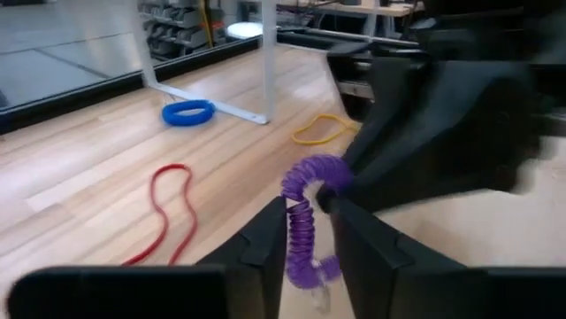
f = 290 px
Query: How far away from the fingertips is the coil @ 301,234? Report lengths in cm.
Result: roughly 1.0 centimeters
